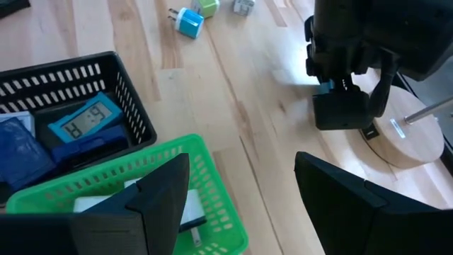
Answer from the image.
how much to nudge the hand left or right for the blue digital clock at [81, 124]
Answer: left: 16.1 cm
gripper pushed 7 cm where it points... still short of the blue digital clock at [81, 124]?
Answer: yes
End effector frame, image vertical: up or down toward the black tray at [71, 78]?
Answer: up
What distance along the pointing axis separates the jaws from the green tray at [134, 170]?
Answer: around 9.2 cm
Please report the up or down distance, in the wrist camera image, between the gripper's pointing line and the green tray at [134, 170].
Answer: down: 5.9 cm
